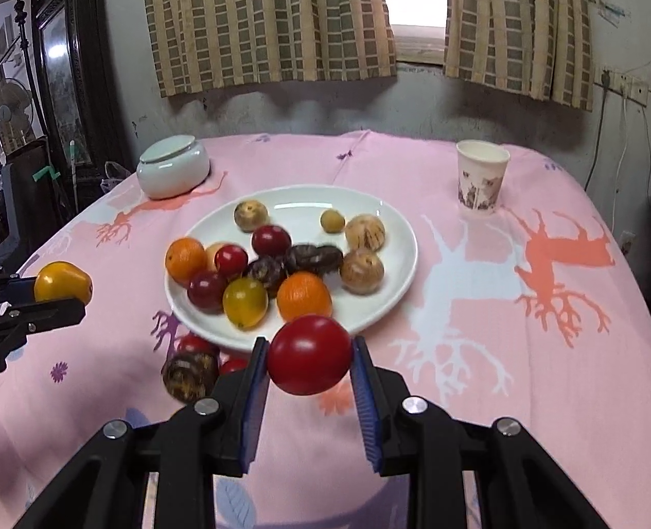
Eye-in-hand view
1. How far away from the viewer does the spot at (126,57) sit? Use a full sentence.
From the lens, the spot at (126,57) is about 102.5 cm away.
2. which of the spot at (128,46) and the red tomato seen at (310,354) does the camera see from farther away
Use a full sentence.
Looking at the spot at (128,46) and the red tomato seen at (310,354), the one further back is the spot at (128,46).
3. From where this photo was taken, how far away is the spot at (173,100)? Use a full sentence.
The spot at (173,100) has a depth from the camera of 113.7 cm.
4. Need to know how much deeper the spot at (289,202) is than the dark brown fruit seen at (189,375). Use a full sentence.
Seen from the camera, the spot at (289,202) lies further off than the dark brown fruit seen at (189,375) by about 19.9 cm.
